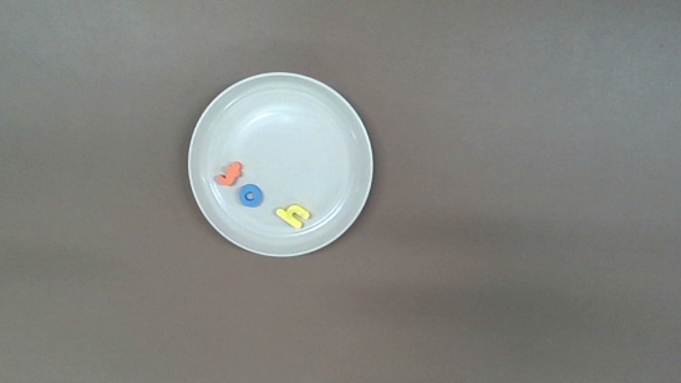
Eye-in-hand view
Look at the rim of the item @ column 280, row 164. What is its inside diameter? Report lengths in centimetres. 19cm
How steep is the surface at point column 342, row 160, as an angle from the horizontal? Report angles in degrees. 17 degrees
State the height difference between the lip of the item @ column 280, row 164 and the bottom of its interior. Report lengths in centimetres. 2cm
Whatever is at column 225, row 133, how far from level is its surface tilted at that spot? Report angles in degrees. 20 degrees
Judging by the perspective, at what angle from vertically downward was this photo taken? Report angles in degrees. 11 degrees
